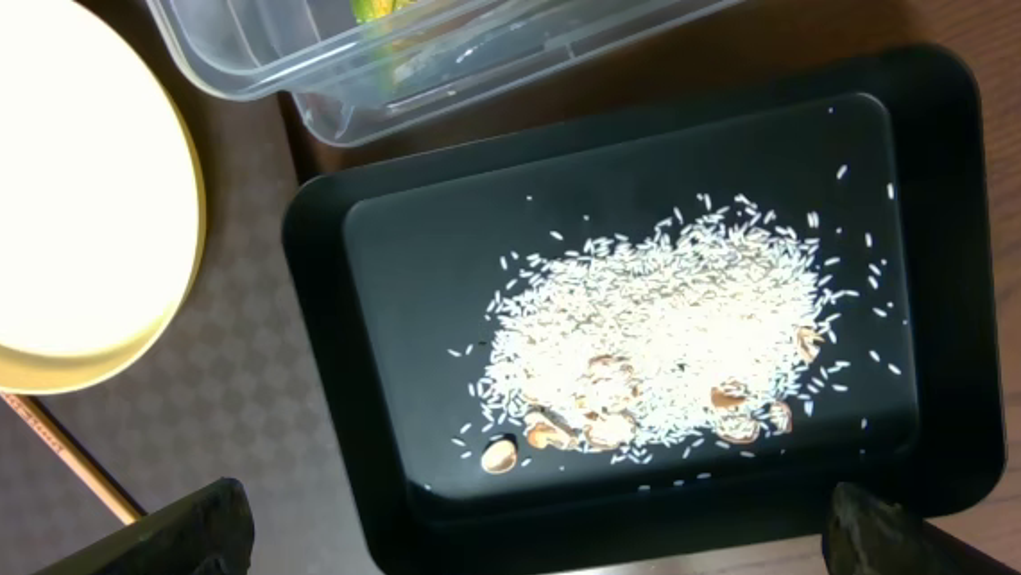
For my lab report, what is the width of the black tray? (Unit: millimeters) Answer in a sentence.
The real-world width of the black tray is close to 194 millimetres.
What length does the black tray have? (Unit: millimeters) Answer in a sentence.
The longest measurement of the black tray is around 275 millimetres.
